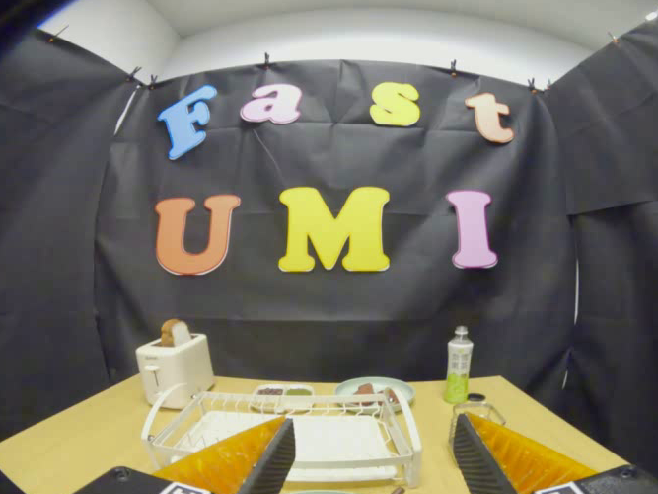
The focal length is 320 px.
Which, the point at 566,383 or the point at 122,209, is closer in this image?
the point at 566,383

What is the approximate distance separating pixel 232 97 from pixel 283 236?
0.706 metres

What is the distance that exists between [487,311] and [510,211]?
41.1cm

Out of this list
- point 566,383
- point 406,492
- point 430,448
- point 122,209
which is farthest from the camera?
point 122,209

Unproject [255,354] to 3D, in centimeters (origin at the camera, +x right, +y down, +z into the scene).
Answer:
(-23.7, 37.0, 92.2)

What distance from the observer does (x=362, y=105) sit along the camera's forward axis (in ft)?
3.483

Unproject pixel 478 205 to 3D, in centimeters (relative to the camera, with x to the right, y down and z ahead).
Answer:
(49.6, -17.9, 98.7)

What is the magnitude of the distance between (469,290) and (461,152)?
1.866 ft

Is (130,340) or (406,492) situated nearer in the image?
(406,492)

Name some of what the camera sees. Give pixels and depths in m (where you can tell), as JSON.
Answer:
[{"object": "white wire dish rack", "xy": [337, 440]}, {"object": "green bottle", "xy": [459, 368], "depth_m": 0.633}, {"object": "small tray", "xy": [283, 392]}, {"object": "small wire basket", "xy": [475, 409]}, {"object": "wooden table", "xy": [64, 452]}, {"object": "white toaster", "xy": [175, 368], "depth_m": 0.586}]

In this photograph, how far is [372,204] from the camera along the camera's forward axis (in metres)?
1.003

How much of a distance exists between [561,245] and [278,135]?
3.606 feet

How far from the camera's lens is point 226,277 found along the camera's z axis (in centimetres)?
96.6

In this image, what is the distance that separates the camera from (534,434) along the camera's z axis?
0.401 meters

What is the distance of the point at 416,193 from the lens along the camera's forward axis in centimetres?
101.0

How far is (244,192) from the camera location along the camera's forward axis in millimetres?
1013

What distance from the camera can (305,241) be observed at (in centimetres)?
98.5

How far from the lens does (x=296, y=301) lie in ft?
3.124
